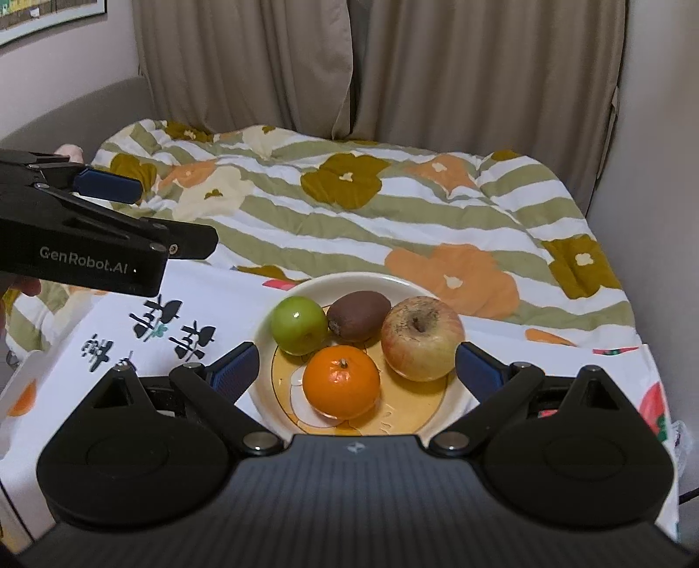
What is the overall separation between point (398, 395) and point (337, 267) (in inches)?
16.82

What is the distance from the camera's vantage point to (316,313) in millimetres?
279

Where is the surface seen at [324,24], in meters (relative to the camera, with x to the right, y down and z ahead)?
(-0.098, -0.812, 0.851)

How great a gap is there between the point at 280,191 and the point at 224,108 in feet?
2.619

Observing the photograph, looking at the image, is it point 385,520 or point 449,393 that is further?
point 449,393

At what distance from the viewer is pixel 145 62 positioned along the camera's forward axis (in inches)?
45.09

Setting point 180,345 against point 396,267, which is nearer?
point 180,345

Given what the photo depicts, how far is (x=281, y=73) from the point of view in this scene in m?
1.123

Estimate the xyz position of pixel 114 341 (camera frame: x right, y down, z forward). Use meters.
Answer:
(-0.278, 0.083, 0.296)

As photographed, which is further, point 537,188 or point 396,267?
point 537,188

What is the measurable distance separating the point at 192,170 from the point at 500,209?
989 millimetres

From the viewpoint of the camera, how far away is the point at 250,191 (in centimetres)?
88.4

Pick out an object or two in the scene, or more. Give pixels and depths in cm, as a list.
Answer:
- brown kiwi (359, 316): 29.5 cm
- red-yellow apple (422, 337): 24.5 cm
- orange (342, 381): 23.0 cm
- white plate (286, 393): 26.6 cm
- green fruit (298, 324): 27.2 cm

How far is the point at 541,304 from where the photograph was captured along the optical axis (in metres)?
0.579

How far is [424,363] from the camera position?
0.791 ft

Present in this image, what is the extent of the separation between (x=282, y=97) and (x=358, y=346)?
4.066 feet

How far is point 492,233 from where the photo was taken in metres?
0.715

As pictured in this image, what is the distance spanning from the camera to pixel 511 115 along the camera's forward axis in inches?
40.96
